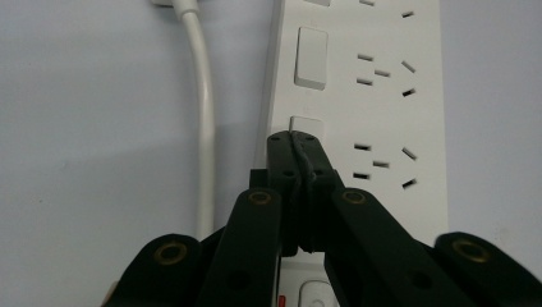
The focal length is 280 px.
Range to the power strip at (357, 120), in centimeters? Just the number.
12.2
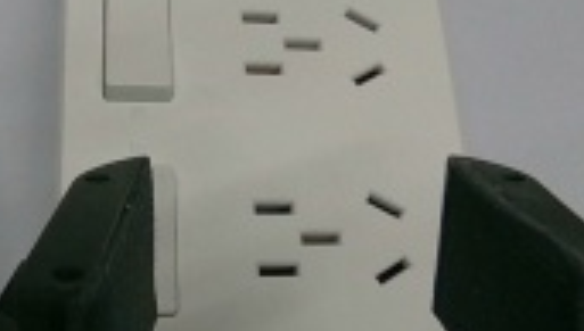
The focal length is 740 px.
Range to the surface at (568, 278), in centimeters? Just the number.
8.0
